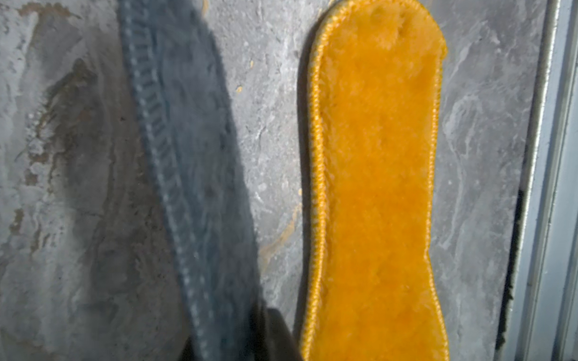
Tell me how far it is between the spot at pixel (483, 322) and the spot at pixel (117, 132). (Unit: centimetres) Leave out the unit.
20.9
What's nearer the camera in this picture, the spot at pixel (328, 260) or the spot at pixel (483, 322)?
spot at pixel (328, 260)
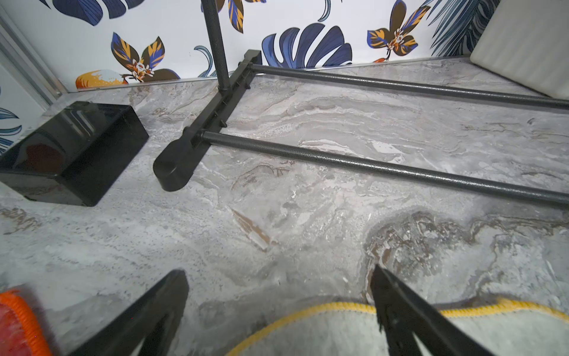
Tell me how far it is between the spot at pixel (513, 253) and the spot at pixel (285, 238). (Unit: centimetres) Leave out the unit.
19.0
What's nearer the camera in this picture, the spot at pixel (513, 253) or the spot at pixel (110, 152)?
spot at pixel (513, 253)
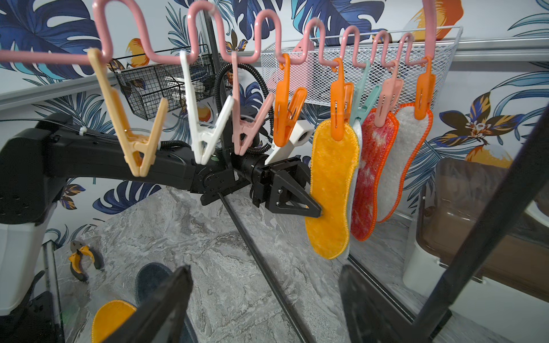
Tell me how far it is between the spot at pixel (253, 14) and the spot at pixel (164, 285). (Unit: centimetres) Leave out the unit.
73.1
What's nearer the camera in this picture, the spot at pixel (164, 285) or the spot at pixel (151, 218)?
spot at pixel (164, 285)
